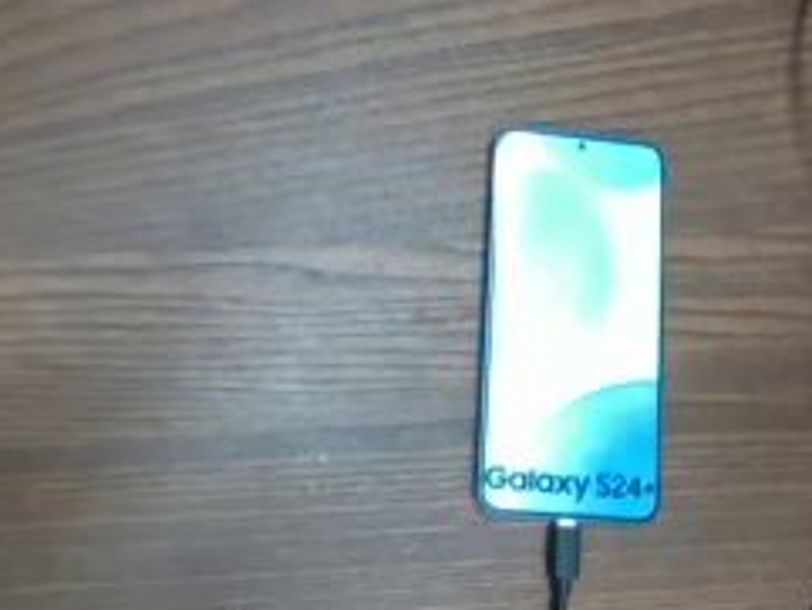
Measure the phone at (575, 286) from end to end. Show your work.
Real span: about 15.7 cm
Edges: (565, 518), (583, 138)
Span in pixels = sqrt((583 - 565)^2 + (518 - 138)^2) = 380 px
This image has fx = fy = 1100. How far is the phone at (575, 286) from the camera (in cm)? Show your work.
Distance from the camera = focal length * real span / span in pixels = 1100 * 15.7 / 380 = 45.4 cm
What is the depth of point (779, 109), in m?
0.494
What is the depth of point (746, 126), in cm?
49.0
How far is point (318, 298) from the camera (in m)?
0.446
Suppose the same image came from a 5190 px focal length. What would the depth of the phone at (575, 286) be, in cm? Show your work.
Distance from the camera = focal length * real span / span in pixels = 5190 * 15.7 / 380 = 214.4 cm
